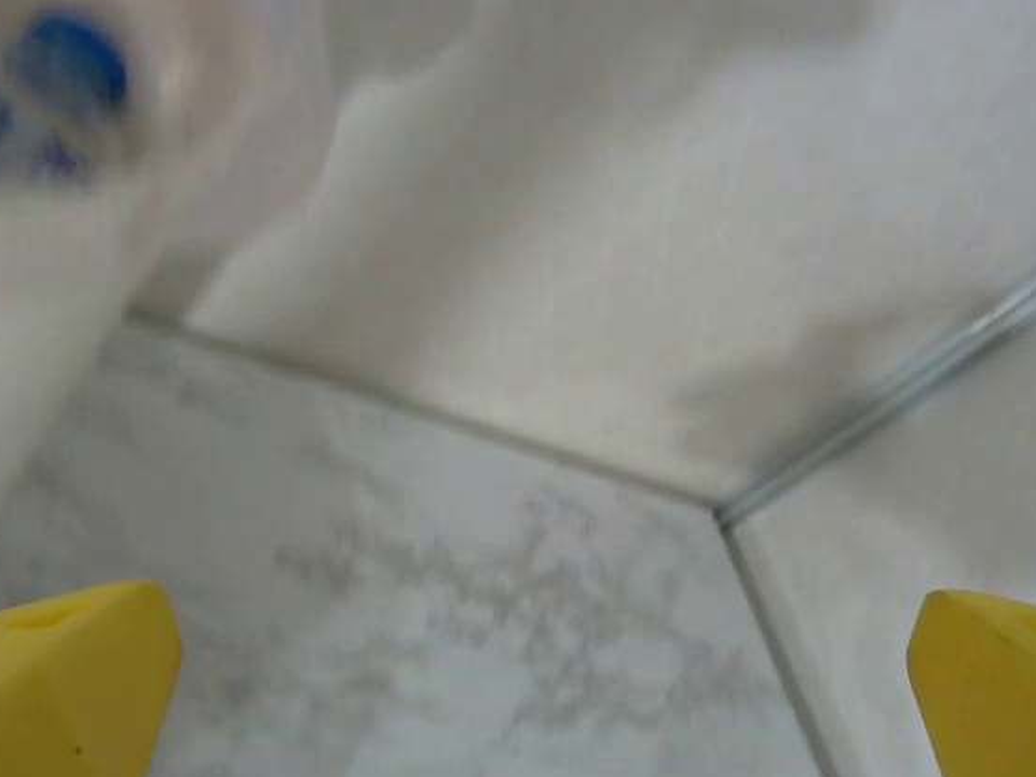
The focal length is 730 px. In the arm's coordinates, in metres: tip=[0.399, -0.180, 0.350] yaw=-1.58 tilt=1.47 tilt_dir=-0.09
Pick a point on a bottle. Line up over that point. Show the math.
Bottle: pixel (30, 112)
Spot straight below the gripper: below the image
Gap right in the image ~ -0.139 m
Gap up in the image ~ 0.176 m
Image right, in the arm's axes = (cos(yaw), sin(yaw)) = (cos(-1.58), sin(-1.58)) = (-0.009, -1.000)
Image up, in the arm's axes = (-sin(yaw), cos(yaw)) = (1.000, -0.009)
Move = gap right * image right + gap up * image up = -0.139 * (-0.009, -1.000) + 0.176 * (1.000, -0.009) = (0.177, 0.137) m
New position = tip + move = (0.399, -0.180) + (0.177, 0.137) = (0.576, -0.043) m
Distance to move = sqrt(0.177**2 + 0.137**2) = 0.224 m
Already lined up (within 0.02 m)? 0.224 >= 0.02, so no
